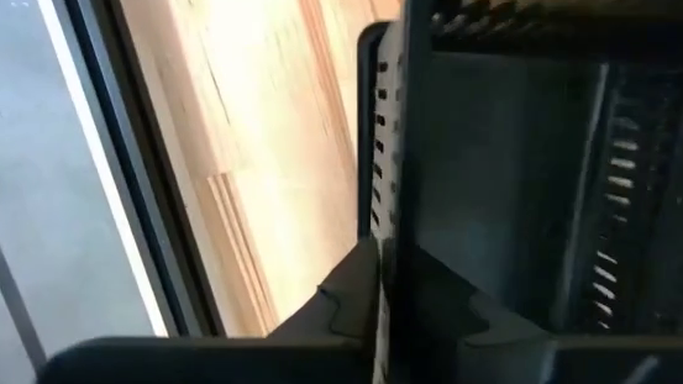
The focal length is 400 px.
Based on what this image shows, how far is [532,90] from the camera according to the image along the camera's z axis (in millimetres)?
165

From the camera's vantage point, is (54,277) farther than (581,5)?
Yes

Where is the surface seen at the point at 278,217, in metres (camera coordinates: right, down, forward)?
(-0.032, 0.013, 0.208)

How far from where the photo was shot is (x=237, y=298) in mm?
216

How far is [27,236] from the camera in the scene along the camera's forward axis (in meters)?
1.411

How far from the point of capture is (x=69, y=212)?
134.6 cm

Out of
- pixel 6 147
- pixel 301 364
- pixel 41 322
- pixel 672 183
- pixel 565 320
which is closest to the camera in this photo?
pixel 301 364

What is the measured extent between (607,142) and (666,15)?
54 millimetres

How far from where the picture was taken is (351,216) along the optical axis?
0.201m

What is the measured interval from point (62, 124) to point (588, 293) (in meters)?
1.485

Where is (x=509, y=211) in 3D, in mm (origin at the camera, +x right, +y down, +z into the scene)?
(76, 9, 177)

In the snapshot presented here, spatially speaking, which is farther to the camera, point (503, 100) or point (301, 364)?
point (503, 100)

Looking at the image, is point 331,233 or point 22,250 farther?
point 22,250

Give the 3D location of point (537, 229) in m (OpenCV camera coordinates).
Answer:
(0.090, 0.017, 0.180)

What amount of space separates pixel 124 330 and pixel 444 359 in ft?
5.407

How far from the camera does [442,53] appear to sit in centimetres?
15.8

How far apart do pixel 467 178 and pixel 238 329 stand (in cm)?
14.4

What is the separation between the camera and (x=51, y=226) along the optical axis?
1378 millimetres

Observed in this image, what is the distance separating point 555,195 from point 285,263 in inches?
5.37

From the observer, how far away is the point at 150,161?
0.676ft

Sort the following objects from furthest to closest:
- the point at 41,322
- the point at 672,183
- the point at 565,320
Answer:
the point at 41,322 > the point at 565,320 > the point at 672,183

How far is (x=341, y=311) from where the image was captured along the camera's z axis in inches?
2.54
